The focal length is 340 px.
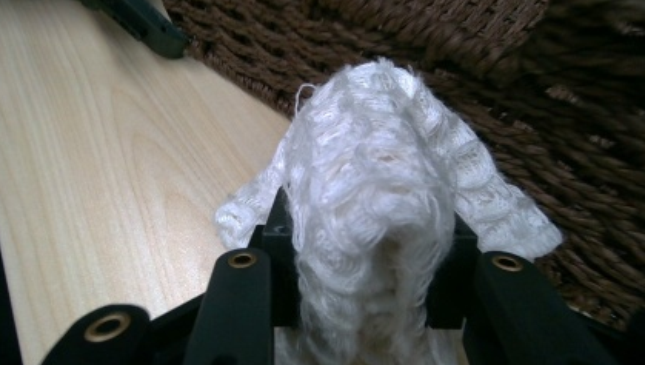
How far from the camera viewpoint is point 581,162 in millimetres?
80

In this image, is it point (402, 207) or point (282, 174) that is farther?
point (282, 174)

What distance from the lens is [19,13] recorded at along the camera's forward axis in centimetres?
22.6

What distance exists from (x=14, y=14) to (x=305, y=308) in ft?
0.953

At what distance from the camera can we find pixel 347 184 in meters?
0.067

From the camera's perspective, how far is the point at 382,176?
6.6cm

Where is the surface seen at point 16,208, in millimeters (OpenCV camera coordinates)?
(-137, 12, 148)

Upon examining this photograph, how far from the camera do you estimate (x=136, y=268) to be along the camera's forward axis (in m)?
0.133

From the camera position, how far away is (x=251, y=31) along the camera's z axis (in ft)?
0.448

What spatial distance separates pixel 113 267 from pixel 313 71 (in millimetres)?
111

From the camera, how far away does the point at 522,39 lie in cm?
7.0

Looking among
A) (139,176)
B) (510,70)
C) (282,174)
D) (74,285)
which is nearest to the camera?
(510,70)

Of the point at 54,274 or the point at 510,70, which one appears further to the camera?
the point at 54,274

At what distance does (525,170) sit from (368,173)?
54mm

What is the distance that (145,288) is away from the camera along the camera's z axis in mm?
128

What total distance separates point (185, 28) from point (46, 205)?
0.108m

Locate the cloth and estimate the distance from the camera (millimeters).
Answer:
[380,188], 65 millimeters

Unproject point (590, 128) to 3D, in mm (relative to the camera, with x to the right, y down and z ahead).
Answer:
(59, -12, 73)

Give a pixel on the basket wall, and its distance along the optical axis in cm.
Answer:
(490, 82), 8.1 cm
